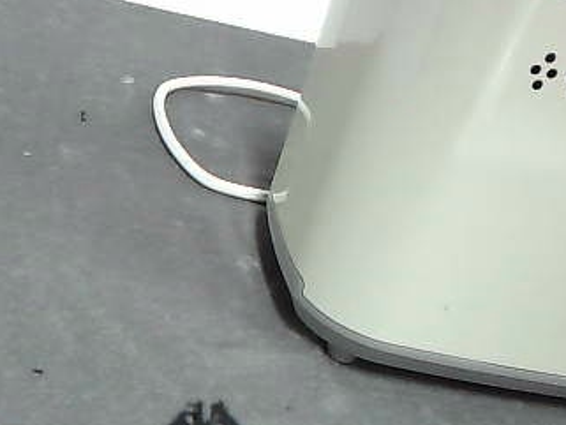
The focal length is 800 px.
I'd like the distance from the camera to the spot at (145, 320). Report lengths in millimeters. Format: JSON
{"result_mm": 350}

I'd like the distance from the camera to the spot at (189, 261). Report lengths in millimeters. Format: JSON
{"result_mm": 400}

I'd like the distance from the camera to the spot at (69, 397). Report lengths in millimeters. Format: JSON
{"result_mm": 295}

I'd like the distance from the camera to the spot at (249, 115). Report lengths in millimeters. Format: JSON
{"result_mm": 589}

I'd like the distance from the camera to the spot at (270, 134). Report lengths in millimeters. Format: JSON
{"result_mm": 566}

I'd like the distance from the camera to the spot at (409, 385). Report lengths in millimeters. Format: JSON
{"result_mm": 364}

